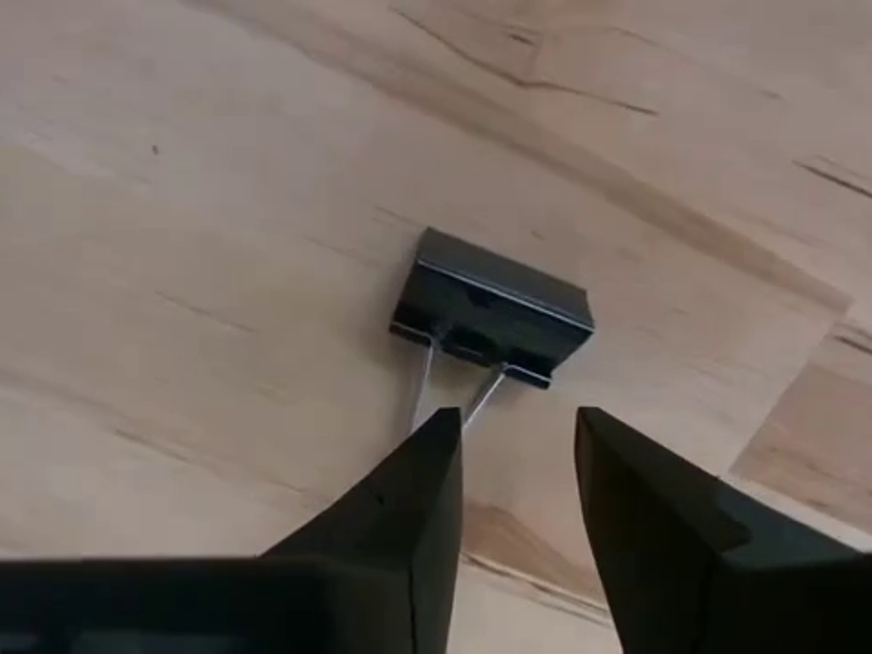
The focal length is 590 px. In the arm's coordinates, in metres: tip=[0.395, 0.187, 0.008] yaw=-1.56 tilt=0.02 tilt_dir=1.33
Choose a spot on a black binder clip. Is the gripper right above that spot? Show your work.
Black binder clip: at (489, 311)
Where the gripper would land: (526, 412)
Offset right in the image ≈ -0.008 m
Offset up in the image ≈ 0.022 m
Image right, in the arm's axes = (cos(yaw), sin(yaw)) = (cos(-1.56), sin(-1.56)) = (0.011, -1.000)
Image up, in the arm's axes = (-sin(yaw), cos(yaw)) = (1.000, 0.011)
Move = offset right × image right + offset up × image up = -0.008 × (0.011, -1.000) + 0.022 × (1.000, 0.011) = (0.022, 0.008) m
Target = tip + move = (0.395, 0.187) + (0.022, 0.008) = (0.417, 0.195) m
Length of the move = √(0.022² + 0.008²) = 0.023 m
Lined up (within 0.02 m)? 0.023 ≥ 0.02, so no
